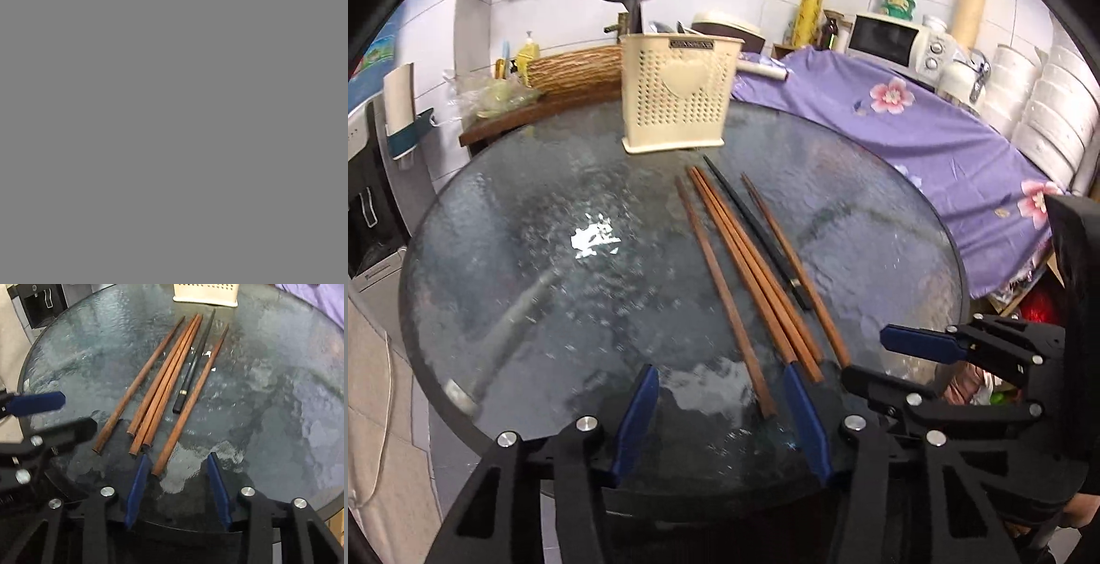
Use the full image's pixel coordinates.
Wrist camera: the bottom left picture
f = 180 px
Could you estimate how far the spot at (x=103, y=479) is from the camera? about 0.136 metres
Could you estimate how far the spot at (x=203, y=376) is from the camera? about 0.183 metres
Could you estimate how far the spot at (x=278, y=382) is from the camera? about 0.182 metres
